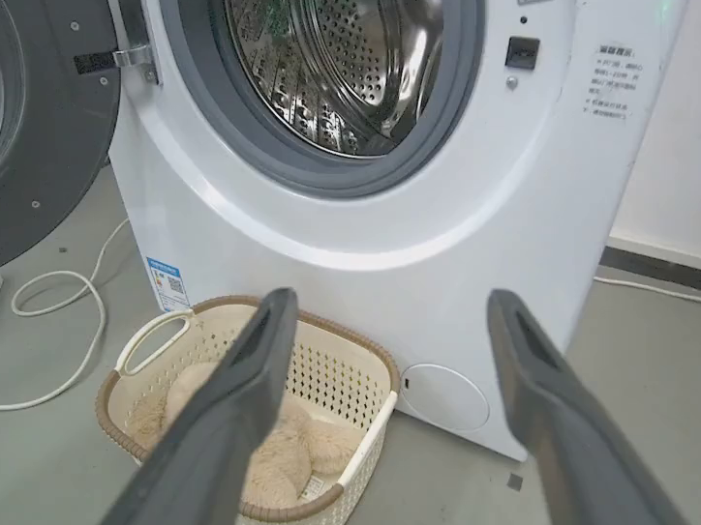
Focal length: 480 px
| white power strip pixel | No white power strip in view. |
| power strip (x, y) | Not found. |
| straight-line distance the white washing machine at (380, 223) to the spot at pixel (136, 90) | 33.2 cm. |
